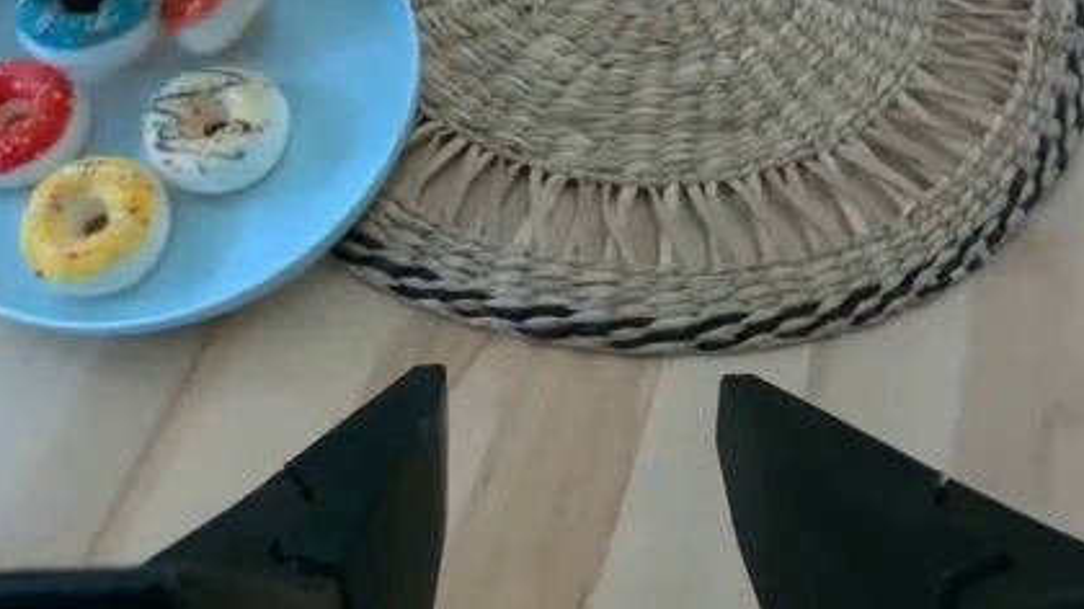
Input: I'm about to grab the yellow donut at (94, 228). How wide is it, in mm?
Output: about 47mm
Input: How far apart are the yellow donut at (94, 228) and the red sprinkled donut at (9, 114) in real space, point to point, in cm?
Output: about 5.8cm
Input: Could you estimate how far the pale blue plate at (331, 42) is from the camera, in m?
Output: about 0.313m
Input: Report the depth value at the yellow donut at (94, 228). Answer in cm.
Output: about 27.7cm
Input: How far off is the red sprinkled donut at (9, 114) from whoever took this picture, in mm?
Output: about 292mm
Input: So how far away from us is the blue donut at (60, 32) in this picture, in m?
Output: about 0.304m
